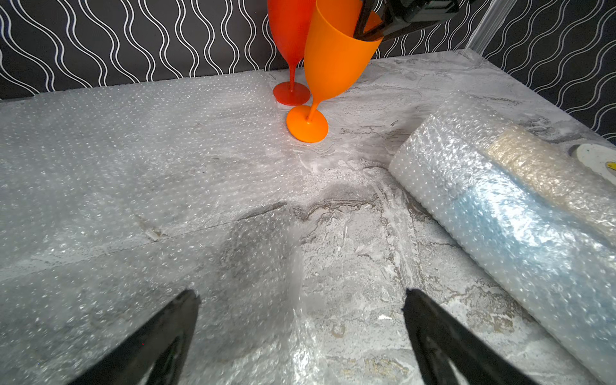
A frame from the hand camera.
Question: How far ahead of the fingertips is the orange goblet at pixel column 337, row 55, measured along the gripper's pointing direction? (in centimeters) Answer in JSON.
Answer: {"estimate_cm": 21.1}

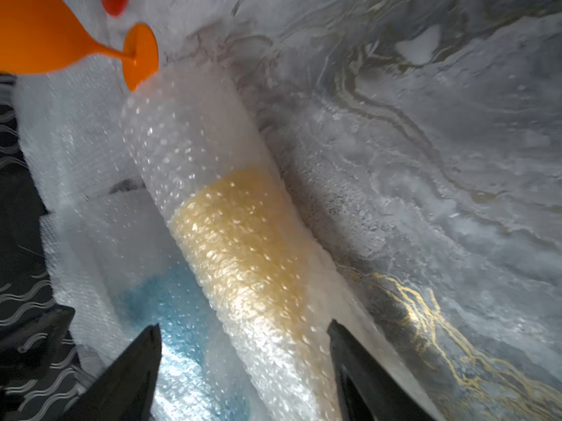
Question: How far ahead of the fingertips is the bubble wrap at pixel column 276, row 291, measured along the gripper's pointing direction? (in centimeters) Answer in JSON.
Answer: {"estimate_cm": 4.7}

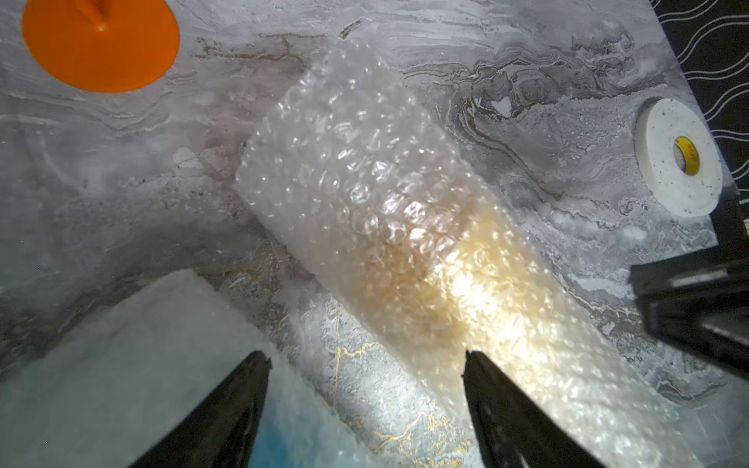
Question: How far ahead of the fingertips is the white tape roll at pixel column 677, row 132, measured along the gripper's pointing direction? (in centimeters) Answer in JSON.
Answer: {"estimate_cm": 23.5}

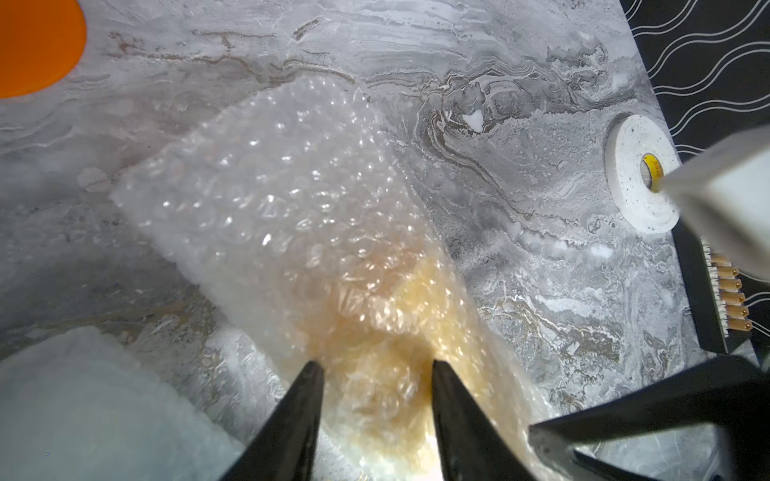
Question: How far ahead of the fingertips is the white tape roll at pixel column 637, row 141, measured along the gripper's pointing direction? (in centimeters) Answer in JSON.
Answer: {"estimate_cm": 24.0}

